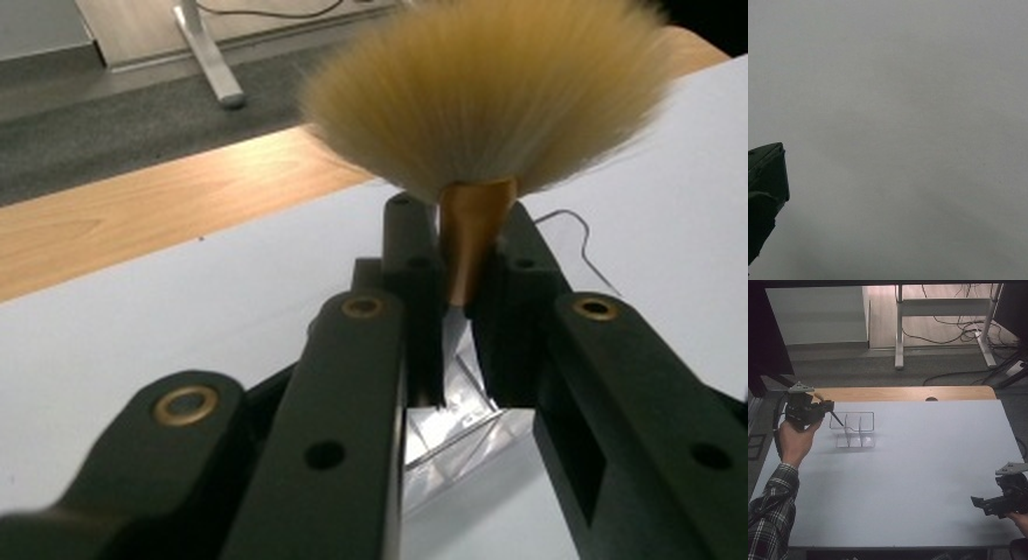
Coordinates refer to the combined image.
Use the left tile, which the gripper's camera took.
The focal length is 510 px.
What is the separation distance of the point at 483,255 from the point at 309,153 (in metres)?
0.339

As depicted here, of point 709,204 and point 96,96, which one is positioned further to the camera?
point 96,96

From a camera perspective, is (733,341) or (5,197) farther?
(5,197)

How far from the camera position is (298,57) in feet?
5.287

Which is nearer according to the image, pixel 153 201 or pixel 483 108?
pixel 483 108

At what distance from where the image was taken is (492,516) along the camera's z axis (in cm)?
23.8

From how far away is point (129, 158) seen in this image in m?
1.303

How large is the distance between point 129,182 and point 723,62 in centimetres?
60.1

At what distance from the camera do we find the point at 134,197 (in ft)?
1.232

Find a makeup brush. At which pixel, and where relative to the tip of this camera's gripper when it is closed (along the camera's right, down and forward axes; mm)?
(487, 94), offset (3, -25, -28)

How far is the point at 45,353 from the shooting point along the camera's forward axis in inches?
10.96

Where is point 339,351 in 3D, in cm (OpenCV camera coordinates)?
(-0.5, 1.0, 7.2)

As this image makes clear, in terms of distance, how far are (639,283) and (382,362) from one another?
12.20 inches

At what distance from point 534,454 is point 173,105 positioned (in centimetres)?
144.0

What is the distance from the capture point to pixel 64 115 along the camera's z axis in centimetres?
137.6

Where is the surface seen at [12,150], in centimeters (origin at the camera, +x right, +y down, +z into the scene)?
(-86.0, -31.1, 129.3)

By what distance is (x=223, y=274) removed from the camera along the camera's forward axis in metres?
0.314

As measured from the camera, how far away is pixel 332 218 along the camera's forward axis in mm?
346
